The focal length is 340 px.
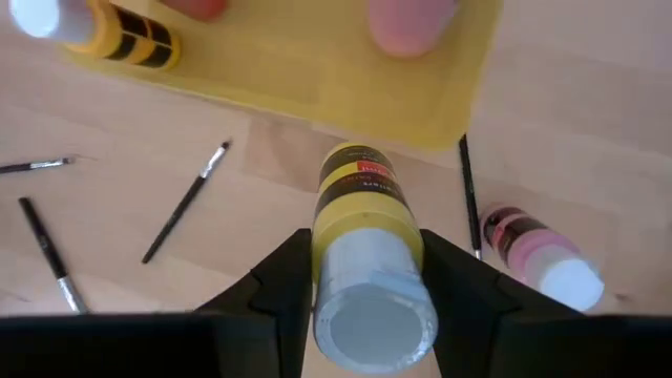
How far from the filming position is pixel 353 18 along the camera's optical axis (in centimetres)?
24.0

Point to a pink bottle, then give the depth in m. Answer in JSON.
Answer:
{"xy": [536, 257], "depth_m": 0.175}

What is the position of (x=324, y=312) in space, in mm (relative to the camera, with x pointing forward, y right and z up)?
(72, -2, -27)

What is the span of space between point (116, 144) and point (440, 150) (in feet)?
0.88

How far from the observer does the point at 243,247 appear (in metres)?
0.29

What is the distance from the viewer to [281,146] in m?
0.27

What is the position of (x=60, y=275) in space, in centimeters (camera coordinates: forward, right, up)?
(31.9, -25.9, -8.4)

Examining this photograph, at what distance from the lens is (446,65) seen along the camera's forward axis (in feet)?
0.77

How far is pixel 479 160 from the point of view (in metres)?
0.24

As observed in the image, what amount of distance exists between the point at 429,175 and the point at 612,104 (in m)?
0.13

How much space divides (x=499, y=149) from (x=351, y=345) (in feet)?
0.69

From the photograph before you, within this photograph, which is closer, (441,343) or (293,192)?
(441,343)

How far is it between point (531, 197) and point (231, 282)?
9.90 inches

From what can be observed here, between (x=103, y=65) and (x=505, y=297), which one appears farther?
(x=103, y=65)

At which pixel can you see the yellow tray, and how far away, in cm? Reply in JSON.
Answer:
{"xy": [315, 84], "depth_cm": 25.3}

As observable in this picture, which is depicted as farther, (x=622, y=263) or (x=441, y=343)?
(x=622, y=263)

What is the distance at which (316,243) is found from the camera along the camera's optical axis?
3.57 inches

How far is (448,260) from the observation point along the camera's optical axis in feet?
0.27

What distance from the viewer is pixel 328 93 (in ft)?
0.83
